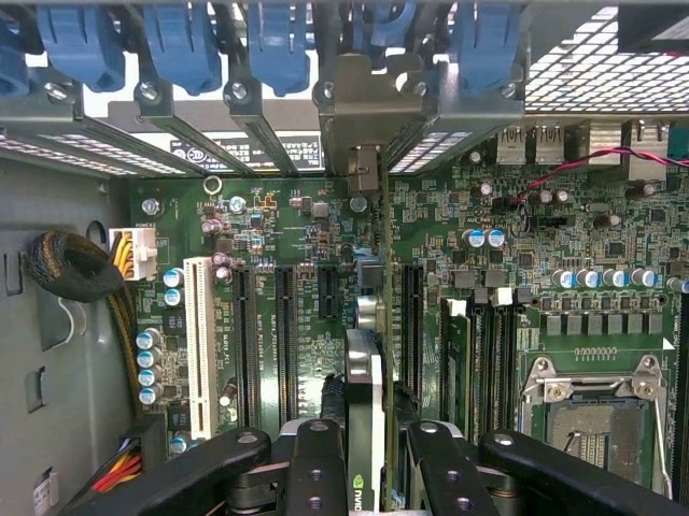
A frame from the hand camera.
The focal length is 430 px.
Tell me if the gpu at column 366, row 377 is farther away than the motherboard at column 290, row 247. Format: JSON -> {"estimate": false}
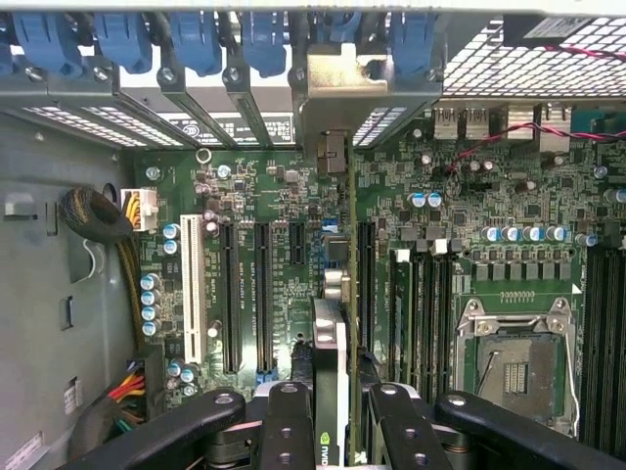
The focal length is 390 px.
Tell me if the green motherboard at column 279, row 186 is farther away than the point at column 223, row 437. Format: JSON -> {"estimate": true}
